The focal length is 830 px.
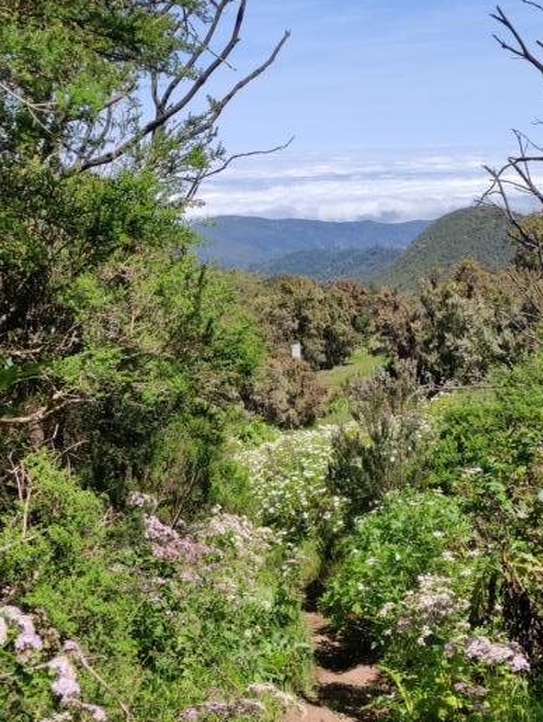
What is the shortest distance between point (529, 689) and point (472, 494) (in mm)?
2342

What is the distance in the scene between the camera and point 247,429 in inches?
333

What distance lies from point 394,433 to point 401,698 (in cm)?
464

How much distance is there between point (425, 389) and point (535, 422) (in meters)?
1.90

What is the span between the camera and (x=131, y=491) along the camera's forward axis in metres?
6.59

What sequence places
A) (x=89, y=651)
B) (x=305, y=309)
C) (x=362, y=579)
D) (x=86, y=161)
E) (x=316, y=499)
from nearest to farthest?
(x=89, y=651), (x=86, y=161), (x=362, y=579), (x=316, y=499), (x=305, y=309)

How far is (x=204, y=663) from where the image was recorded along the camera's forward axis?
4.37 metres

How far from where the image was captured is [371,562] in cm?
623

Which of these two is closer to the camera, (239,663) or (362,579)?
(239,663)

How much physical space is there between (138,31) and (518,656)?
362cm

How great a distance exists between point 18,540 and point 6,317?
1.39 m

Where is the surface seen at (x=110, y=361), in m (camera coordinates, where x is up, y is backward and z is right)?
(-0.01, -5.12, -0.97)

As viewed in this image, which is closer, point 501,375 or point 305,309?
point 501,375

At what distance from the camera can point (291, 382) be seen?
21.5m

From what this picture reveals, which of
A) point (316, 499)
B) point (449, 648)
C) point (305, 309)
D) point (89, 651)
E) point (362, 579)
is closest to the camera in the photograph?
point (89, 651)

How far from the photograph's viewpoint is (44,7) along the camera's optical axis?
4019 millimetres

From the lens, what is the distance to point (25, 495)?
471 centimetres

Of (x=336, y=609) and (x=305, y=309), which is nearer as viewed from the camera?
(x=336, y=609)

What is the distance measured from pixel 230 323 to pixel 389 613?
2881 mm

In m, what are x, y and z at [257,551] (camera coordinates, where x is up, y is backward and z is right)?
(-1.56, -6.68, -0.11)

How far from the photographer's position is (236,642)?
467 centimetres

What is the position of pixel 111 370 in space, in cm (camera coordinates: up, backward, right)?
(-7, -511, -96)

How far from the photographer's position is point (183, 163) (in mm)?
6538
